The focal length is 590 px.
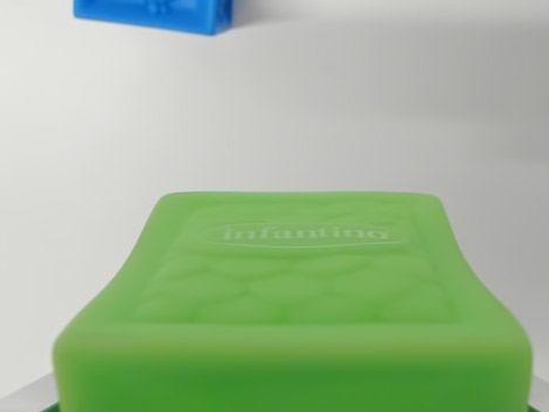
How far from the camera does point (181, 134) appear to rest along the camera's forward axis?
28.9 cm

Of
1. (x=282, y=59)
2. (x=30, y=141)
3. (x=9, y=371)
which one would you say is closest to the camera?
(x=282, y=59)

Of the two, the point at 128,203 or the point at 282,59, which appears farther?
the point at 128,203

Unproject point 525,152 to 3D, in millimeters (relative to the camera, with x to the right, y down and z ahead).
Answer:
(123, -26, 281)

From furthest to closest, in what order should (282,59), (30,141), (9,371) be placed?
(9,371) → (30,141) → (282,59)

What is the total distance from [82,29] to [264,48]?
84mm

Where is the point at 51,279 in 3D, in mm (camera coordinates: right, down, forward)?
(-116, 38, 320)

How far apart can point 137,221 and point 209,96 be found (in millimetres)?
75

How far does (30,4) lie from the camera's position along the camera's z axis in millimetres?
274

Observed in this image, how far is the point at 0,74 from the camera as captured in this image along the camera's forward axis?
11.24 inches

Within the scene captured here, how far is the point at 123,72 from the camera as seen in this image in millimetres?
281

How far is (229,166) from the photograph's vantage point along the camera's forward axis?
0.962 ft

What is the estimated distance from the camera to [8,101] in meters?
0.290

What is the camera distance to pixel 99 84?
0.284 m

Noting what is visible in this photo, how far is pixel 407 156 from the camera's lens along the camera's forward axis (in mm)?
286

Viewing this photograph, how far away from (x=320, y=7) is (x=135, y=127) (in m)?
0.106

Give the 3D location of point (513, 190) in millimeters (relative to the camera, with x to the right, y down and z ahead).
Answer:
(119, -7, 288)

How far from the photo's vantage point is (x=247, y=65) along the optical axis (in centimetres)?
27.6

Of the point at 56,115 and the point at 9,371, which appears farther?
the point at 9,371

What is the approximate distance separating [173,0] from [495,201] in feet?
0.591

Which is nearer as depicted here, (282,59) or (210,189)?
(282,59)

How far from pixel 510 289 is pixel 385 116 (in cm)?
11.4
